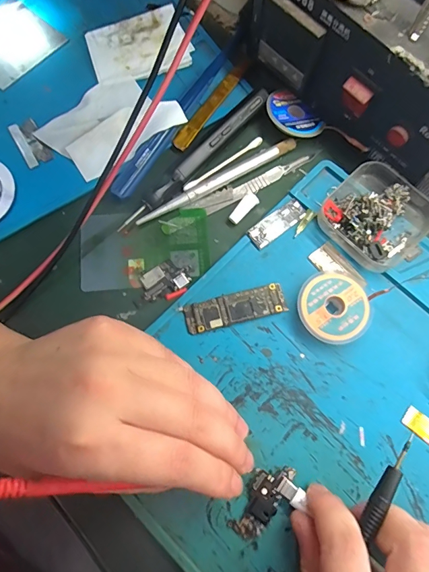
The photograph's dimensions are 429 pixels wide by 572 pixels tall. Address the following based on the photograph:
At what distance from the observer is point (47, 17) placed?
0.31 metres

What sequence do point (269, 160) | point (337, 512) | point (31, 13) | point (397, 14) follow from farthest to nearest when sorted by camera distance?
point (31, 13) → point (269, 160) → point (397, 14) → point (337, 512)

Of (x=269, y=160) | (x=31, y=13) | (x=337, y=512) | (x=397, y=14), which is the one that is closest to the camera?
(x=337, y=512)

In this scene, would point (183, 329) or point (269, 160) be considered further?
point (269, 160)

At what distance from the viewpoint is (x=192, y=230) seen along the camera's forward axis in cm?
26.4

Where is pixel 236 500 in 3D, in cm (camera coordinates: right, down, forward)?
(1.3, 12.0, 21.8)

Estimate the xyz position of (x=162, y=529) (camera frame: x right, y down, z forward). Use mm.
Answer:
(-28, 132, 212)

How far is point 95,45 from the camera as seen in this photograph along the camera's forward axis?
0.30 meters

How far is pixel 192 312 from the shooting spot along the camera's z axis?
9.65 inches

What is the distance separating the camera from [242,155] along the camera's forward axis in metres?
0.28

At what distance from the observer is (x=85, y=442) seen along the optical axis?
0.16 metres

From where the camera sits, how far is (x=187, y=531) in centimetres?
21.3

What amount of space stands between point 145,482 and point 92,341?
67 mm

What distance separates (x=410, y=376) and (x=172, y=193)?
0.19 metres

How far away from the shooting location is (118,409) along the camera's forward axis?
0.547 feet

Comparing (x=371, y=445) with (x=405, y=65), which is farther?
(x=371, y=445)

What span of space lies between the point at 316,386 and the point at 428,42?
202 millimetres

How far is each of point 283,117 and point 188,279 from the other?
5.29 inches

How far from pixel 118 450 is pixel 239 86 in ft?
0.87

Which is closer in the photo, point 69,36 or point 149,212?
point 149,212

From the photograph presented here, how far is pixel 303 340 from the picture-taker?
0.24 meters

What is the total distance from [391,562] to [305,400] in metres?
0.09

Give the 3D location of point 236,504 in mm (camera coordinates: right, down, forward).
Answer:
(13, 122, 217)
